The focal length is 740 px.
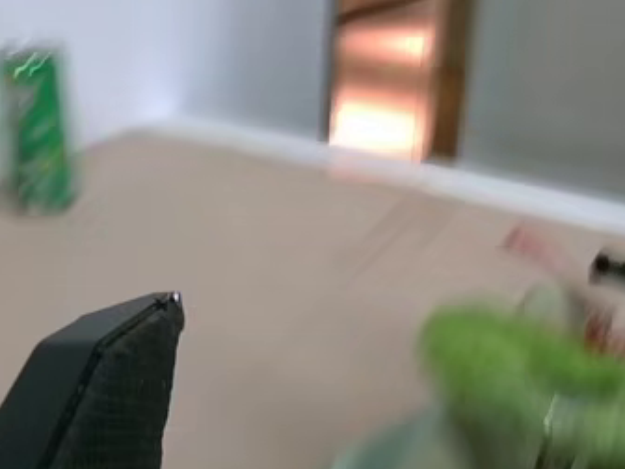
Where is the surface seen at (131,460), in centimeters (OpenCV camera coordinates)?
(-2.0, 2.5, 8.0)

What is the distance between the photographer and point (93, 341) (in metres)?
0.08

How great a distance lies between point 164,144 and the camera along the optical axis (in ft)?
2.80

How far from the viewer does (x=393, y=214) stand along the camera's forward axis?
71.1 cm

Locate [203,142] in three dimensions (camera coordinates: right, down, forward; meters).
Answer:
(-0.126, -0.107, 0.867)

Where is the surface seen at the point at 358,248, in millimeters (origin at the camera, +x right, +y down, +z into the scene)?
(40, 12, 636)

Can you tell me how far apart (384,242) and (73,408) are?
589 mm

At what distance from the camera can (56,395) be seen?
7.0cm

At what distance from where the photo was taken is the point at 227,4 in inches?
39.27

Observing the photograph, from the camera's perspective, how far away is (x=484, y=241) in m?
0.67

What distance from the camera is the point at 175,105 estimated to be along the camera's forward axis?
95.1cm

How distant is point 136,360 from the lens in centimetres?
8.4

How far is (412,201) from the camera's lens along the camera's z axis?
0.74m
